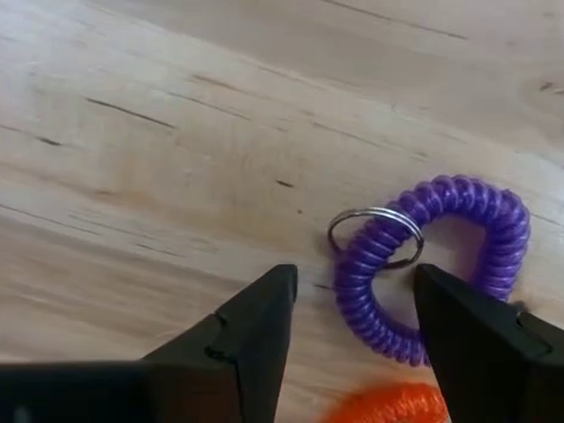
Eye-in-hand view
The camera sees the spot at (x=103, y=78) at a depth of 3.4 inches.
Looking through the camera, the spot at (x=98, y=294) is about 4.3 inches away.
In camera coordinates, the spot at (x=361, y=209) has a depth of 3.7 inches.
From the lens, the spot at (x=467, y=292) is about 3.2 inches away.
